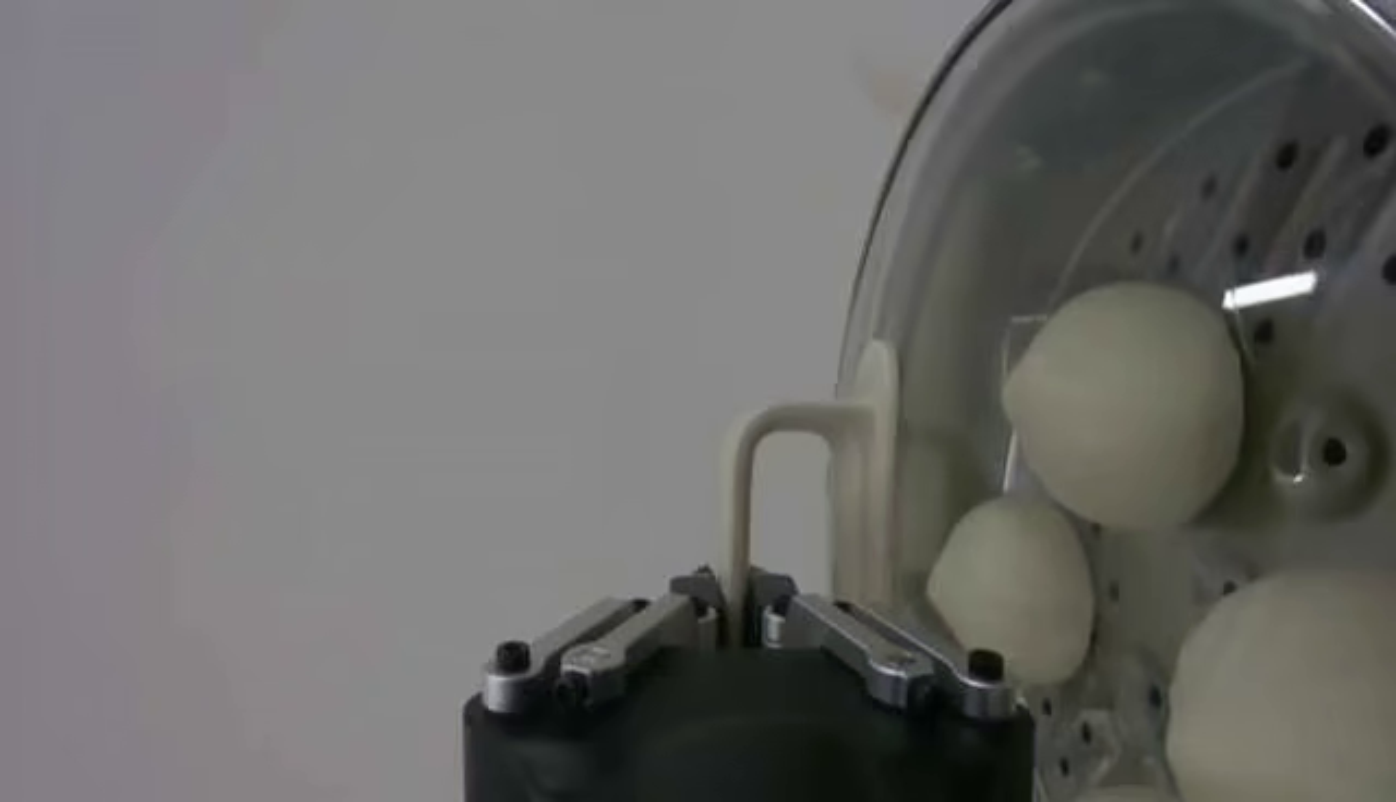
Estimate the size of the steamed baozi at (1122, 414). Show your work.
Physical size: about 7.7 cm
Endpoints: (1122, 282), (1122, 528)
Apparent size = 528 - 282 = 246 px
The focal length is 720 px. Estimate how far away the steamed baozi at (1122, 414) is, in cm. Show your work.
Depth = focal length * physical size / apparent size = 720 * 7.7 / 246 = 22.5 cm
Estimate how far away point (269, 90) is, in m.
0.568
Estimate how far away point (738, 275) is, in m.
0.564
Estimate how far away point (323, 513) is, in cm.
54.5
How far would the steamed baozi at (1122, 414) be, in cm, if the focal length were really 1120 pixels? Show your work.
Depth = focal length * physical size / apparent size = 1120 * 7.7 / 246 = 35.1 cm
